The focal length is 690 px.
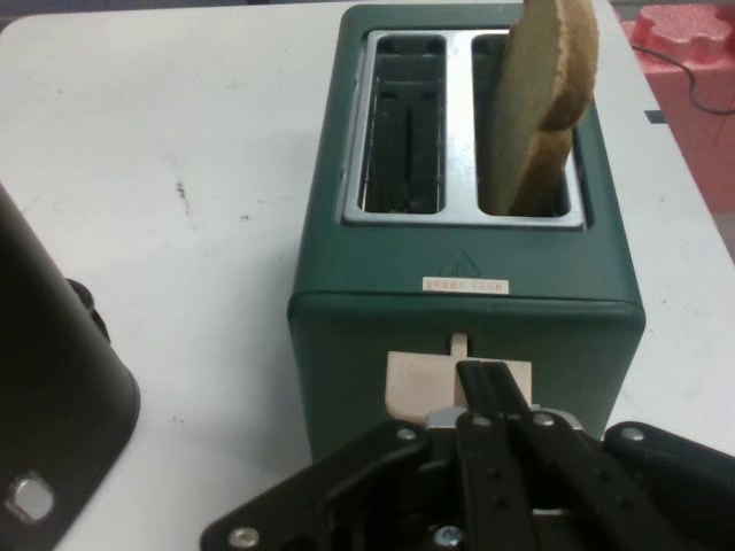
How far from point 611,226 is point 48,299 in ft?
0.77

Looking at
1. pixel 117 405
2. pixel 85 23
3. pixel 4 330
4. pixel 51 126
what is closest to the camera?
pixel 4 330

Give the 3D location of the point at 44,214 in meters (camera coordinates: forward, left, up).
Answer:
(0.509, 0.235, 0.044)

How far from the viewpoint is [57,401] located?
1.039 feet

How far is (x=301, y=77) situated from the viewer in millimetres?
619

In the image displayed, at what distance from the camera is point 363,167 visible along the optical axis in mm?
297

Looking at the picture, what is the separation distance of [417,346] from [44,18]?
640 millimetres

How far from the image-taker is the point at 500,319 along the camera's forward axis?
24.0cm

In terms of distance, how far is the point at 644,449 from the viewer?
0.13 m

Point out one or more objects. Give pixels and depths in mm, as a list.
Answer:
- lever (422, 381): 234 mm
- coffee machine (52, 402): 314 mm
- toaster (459, 264): 250 mm

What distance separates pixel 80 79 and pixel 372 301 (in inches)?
19.62

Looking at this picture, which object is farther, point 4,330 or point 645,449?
point 4,330

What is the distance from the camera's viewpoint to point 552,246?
0.836 ft

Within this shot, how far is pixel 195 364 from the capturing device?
0.41 m

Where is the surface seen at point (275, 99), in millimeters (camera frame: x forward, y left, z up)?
(597, 80, 151)

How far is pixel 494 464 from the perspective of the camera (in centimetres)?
11.8

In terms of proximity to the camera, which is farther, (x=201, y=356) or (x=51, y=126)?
(x=51, y=126)

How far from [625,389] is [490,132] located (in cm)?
16.2
